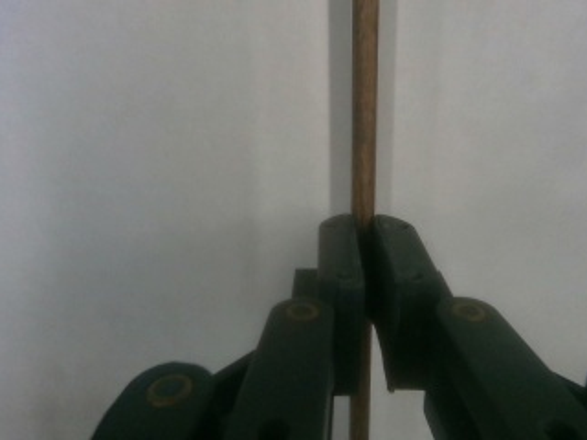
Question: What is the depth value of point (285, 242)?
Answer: 11.8cm

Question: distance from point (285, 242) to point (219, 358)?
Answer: 4.0cm

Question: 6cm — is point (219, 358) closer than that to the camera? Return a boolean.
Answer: False

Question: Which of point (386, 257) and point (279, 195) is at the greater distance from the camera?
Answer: Point (279, 195)

